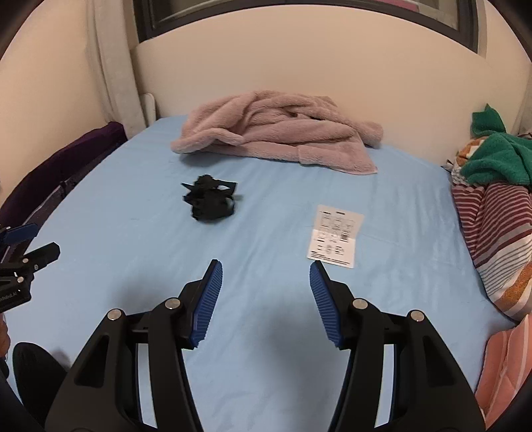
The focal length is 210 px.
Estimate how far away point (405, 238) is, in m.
0.362
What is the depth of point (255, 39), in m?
0.537
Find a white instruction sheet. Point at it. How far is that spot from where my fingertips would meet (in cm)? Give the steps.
Where the fingertips would meet: pixel (267, 270), depth ~ 12.9 cm
White instruction sheet: pixel (336, 227), depth ~ 37.3 cm
Forward = object depth - fingertip depth = 37.3 - 12.9 = 24.4 cm
Right of the fingertips ~ 13.4 cm
Down from the fingertips ~ -1.2 cm
Distance = sqrt(forward**2 + right**2 + down**2) = sqrt(24.4**2 + 13.4**2 + (-1.2)**2) = 27.9 cm
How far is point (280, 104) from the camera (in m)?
0.544
